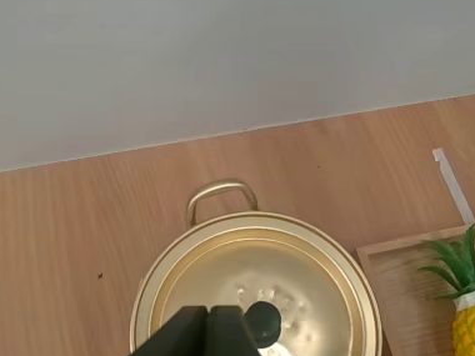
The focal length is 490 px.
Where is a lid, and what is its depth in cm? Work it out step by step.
Location: (241, 259)
Edges: (160, 254), (377, 336)
Span in the image = sqrt((377 - 160)**2 + (336 - 254)**2) = 232 px
Real span ~ 16.3 cm
Depth = focal length * real span / span in the image = 490 * 16.3 / 232 = 34.4 cm
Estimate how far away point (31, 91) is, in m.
0.36
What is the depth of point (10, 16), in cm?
29.5
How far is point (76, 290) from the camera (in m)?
0.40
